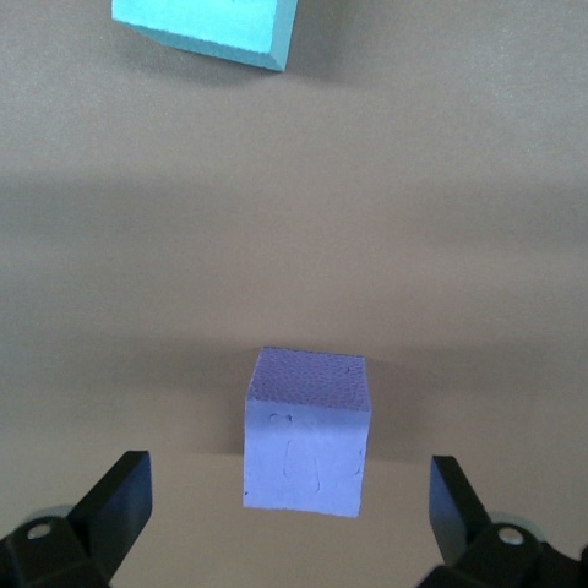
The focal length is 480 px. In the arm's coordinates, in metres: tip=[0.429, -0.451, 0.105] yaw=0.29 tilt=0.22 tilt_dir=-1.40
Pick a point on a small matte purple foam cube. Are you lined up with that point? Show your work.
Small matte purple foam cube: pixel (308, 398)
Going straight down, the gripper lands at: (303, 385)
Offset right in the image: about 0.002 m
Offset up in the image: about -0.004 m
Image right, in the arm's axes = (cos(yaw), sin(yaw)) = (cos(0.29), sin(0.29)) = (0.958, 0.286)
Image up, in the arm's axes = (-sin(yaw), cos(yaw)) = (-0.286, 0.958)
Move = offset right * image right + offset up * image up = 0.002 * (0.958, 0.286) + (-0.004) * (-0.286, 0.958) = (0.003, -0.003) m
Target = tip + move = (0.429, -0.451) + (0.003, -0.003) = (0.432, -0.454) m
Length of the move = sqrt(0.003^2 + (-0.003)^2) = 0.004 m
Lined up (within 0.02 m)? 0.004 < 0.02, so yes
